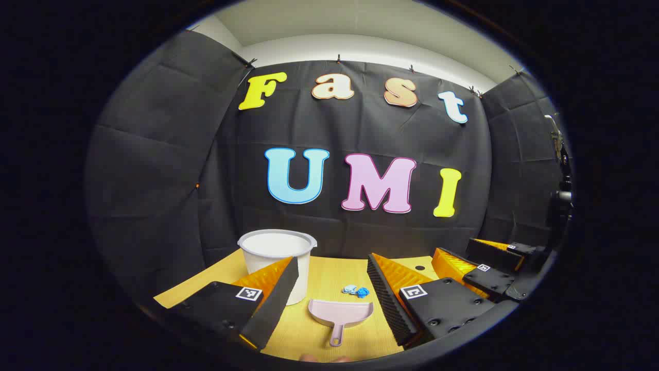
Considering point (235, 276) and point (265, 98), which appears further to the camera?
point (265, 98)

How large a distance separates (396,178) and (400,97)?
55.6 centimetres

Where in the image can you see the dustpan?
(341,314)

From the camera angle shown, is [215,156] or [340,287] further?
[215,156]

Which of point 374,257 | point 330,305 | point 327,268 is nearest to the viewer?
point 374,257

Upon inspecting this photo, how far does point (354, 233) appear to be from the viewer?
2.540 feet

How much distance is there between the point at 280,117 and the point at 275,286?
0.905 metres

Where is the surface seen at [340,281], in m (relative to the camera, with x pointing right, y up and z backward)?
(0.045, -0.432, -0.577)

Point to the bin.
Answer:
(278, 258)

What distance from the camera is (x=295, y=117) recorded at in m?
0.790

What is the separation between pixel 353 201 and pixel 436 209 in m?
0.470

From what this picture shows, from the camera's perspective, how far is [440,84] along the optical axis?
29.33 inches

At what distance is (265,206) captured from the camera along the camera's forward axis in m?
0.799

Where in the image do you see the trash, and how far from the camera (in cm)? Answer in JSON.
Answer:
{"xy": [353, 290], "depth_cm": 51.4}

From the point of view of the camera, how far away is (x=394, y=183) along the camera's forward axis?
0.767m

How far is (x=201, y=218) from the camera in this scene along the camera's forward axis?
731 mm

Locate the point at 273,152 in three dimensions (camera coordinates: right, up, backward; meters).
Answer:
(-0.288, 0.210, -0.795)

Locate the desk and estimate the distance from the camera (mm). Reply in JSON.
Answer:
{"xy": [330, 281], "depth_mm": 579}

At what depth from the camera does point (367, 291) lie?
1.616 ft

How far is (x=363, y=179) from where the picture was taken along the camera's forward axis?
0.772m

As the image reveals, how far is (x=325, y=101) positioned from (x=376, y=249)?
934mm
